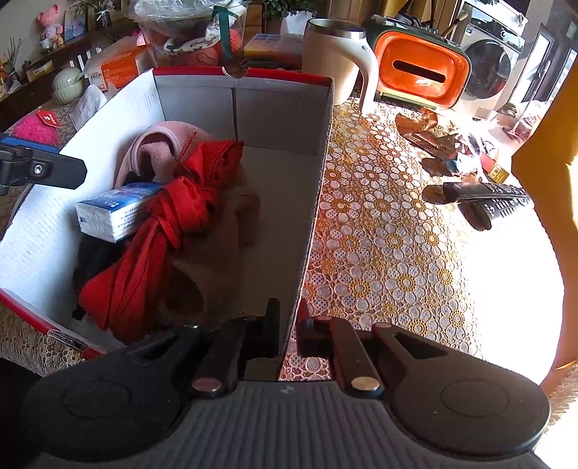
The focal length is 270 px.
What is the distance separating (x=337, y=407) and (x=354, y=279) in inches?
7.74

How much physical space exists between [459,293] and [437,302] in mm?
33

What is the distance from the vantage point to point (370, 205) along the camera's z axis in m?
0.286

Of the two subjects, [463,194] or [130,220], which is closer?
[130,220]

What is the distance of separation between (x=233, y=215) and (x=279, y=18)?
161.6 centimetres

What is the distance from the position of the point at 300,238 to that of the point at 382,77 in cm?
34.0

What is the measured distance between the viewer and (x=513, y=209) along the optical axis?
11.28 inches

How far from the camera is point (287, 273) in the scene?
223mm

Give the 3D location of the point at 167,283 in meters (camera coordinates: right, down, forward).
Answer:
(-0.080, 0.029, 0.167)

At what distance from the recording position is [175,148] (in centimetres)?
23.4

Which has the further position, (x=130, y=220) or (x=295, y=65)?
(x=295, y=65)

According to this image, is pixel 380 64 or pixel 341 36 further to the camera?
pixel 380 64

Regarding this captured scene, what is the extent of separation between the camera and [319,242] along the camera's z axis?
10.08 inches

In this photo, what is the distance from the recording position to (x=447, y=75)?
343 millimetres

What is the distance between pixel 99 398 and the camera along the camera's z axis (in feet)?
0.137

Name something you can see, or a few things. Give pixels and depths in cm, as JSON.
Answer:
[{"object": "red cloth", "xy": [169, 231], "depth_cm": 16.3}, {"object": "pack", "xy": [115, 209], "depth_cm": 15.7}]

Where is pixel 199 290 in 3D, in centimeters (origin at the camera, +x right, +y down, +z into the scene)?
(-5.8, 3.3, 17.1)

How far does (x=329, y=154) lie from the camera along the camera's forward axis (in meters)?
0.323
